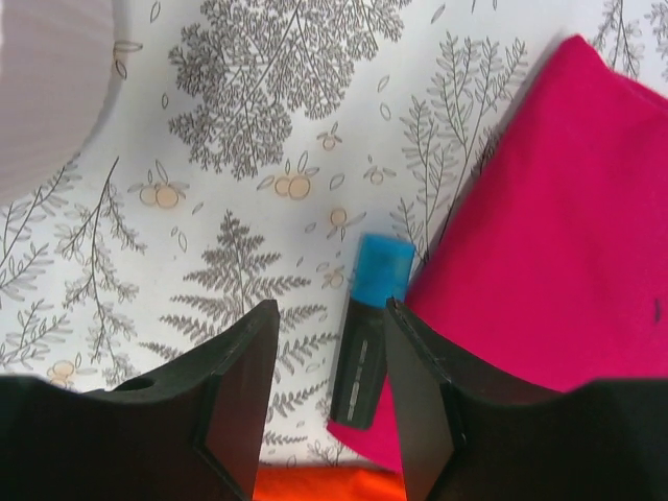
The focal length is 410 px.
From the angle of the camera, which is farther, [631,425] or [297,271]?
[297,271]

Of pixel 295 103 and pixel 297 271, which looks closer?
pixel 295 103

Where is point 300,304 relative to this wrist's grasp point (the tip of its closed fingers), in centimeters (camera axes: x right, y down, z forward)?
(-1.6, 0.6, 6.5)

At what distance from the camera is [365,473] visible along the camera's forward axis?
0.832ft

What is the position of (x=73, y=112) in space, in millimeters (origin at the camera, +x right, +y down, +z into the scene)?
(-79, -43, 123)

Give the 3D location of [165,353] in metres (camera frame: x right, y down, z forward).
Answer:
(-0.087, 0.051, 0.211)

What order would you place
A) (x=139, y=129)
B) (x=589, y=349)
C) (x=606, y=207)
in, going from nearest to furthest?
(x=139, y=129) → (x=606, y=207) → (x=589, y=349)

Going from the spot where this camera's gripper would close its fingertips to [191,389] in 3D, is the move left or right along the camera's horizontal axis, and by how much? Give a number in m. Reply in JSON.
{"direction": "left", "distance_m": 0.022}

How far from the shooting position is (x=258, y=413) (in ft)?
0.361

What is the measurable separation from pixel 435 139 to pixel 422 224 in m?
0.043

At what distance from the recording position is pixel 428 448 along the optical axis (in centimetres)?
8.0

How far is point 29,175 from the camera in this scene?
4.69 inches

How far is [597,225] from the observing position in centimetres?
20.0

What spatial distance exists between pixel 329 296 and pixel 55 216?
0.131 meters

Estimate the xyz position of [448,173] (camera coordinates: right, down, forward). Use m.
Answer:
(0.056, -0.040, 0.203)

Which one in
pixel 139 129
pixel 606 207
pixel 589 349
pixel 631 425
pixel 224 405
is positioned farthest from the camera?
pixel 589 349

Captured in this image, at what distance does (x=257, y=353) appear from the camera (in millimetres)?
108

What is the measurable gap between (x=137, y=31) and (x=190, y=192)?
6.6 centimetres

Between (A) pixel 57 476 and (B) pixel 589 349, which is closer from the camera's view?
(A) pixel 57 476

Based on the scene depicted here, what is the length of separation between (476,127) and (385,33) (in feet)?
0.201

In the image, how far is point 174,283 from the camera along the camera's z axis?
199 millimetres

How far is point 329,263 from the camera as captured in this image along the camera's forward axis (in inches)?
8.22

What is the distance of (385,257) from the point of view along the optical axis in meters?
0.196

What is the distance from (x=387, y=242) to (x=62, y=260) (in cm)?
15.1

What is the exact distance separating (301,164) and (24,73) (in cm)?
11.3

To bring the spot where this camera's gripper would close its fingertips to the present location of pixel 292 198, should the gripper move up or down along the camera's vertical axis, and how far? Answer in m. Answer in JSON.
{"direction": "up", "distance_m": 0.046}

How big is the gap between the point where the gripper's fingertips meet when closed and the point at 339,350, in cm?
8.6
